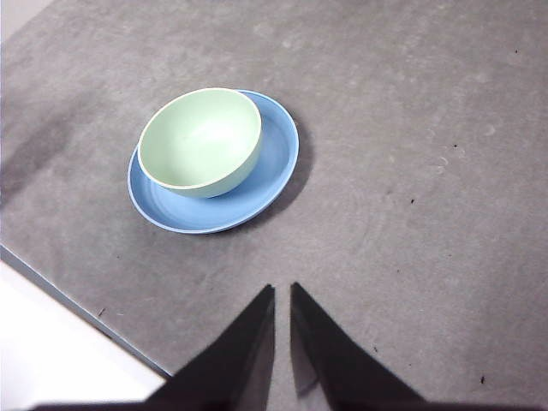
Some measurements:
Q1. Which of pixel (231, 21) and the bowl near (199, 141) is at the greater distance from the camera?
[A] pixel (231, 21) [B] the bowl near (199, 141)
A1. A

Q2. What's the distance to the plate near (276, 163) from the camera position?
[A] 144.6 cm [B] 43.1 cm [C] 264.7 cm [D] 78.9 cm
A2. B

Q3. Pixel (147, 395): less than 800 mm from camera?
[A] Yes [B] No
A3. A

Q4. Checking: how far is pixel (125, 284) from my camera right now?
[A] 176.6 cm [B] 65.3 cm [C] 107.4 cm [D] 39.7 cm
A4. D

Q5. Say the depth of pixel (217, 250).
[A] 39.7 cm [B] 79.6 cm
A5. A

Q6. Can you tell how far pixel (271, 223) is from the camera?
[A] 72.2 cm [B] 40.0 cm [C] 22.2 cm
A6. B

